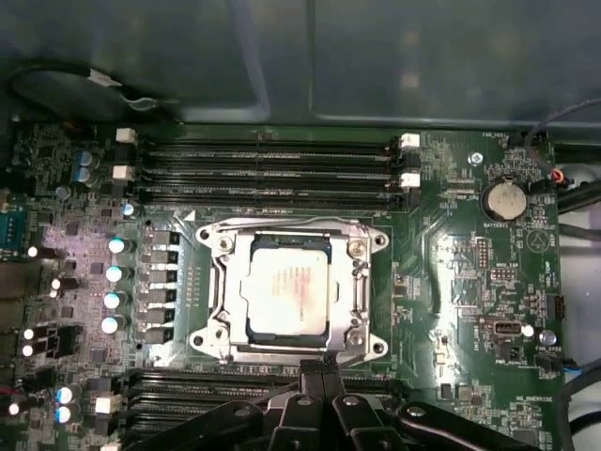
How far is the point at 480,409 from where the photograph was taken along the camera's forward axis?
189 mm

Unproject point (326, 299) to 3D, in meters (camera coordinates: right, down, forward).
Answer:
(0.014, 0.035, 0.189)

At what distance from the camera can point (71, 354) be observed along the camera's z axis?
0.196 m

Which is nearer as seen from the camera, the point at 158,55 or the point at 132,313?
the point at 158,55

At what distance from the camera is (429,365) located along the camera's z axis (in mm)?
191

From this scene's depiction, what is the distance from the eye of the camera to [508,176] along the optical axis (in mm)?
200

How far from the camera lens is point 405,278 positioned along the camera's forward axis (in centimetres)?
19.7

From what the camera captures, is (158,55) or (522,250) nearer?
(158,55)

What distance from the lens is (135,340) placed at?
196 mm

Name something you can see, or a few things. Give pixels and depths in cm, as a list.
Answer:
- cpu cover (349, 289): 19.0 cm

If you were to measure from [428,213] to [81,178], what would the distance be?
0.188m

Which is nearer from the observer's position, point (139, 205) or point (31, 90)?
point (31, 90)

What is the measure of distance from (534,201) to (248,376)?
0.179 metres

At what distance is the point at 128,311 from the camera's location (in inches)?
7.80

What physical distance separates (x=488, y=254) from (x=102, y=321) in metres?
0.208

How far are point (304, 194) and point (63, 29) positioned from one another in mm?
125

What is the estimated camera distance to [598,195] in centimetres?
20.8

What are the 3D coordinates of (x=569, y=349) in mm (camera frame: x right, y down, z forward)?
(149, 66, 203)
